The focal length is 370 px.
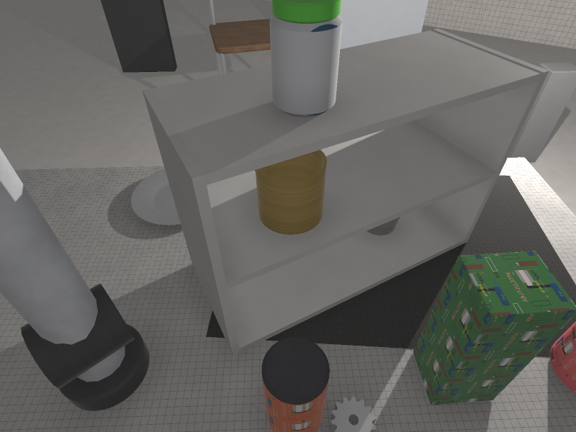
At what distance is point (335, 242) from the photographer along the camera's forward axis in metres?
0.441

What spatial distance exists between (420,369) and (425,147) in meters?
0.321

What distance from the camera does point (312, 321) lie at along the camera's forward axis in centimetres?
52.7

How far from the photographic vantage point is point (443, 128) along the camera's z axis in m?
0.586

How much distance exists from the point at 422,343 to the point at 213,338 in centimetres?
27.4

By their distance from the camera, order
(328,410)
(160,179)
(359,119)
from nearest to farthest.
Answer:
(359,119) → (328,410) → (160,179)

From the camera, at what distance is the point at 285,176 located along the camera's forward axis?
478 mm

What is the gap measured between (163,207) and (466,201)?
0.532 metres

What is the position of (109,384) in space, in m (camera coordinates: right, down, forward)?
(-0.207, 0.196, 0.430)

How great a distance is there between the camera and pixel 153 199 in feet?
2.348

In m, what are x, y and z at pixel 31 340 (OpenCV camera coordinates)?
(-0.254, 0.124, 0.367)

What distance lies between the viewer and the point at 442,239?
0.627 m

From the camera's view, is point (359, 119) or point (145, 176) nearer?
point (359, 119)

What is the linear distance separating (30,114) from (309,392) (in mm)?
2657

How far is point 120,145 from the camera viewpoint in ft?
6.674

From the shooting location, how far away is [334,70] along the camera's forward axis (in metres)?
0.334

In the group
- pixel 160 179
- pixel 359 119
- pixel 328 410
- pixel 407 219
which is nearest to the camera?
pixel 359 119

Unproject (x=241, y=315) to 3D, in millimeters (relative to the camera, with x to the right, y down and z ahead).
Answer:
(-66, 140, 523)

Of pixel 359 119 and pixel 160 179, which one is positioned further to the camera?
pixel 160 179

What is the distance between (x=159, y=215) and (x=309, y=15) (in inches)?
19.05

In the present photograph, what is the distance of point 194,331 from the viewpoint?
0.517 m

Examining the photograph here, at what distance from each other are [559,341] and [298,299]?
0.339m

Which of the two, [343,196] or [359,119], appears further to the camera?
[343,196]
